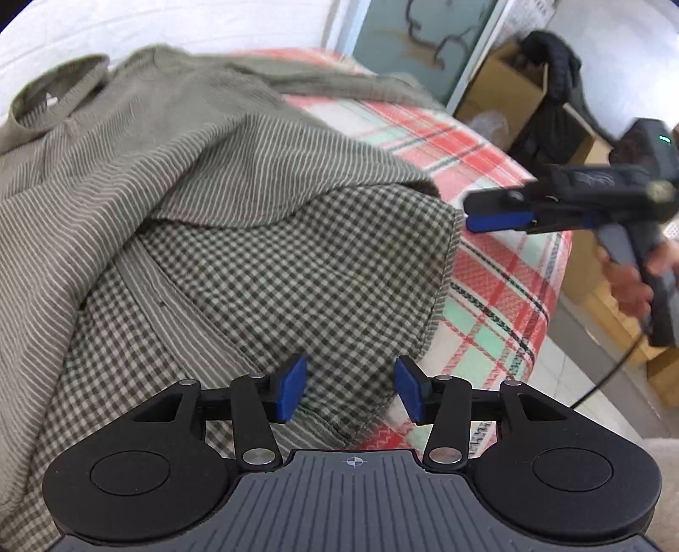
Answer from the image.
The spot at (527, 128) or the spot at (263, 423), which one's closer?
I'd say the spot at (263, 423).
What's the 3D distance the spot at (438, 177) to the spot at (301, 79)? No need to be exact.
That's roughly 23 cm.
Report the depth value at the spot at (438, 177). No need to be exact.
30 cm from the camera.
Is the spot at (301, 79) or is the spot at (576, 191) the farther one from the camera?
The more distant is the spot at (301, 79).
